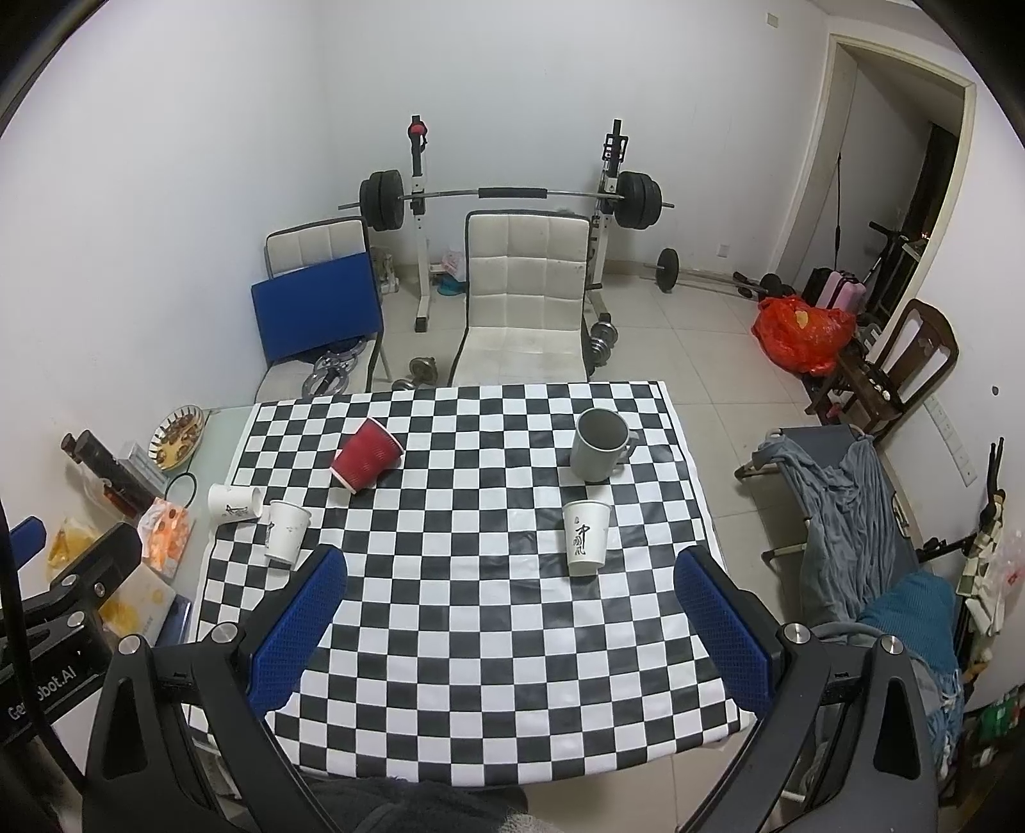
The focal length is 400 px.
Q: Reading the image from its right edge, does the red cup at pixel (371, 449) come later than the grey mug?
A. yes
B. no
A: A
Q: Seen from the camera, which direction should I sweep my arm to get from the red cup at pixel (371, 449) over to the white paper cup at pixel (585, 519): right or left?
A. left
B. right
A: B
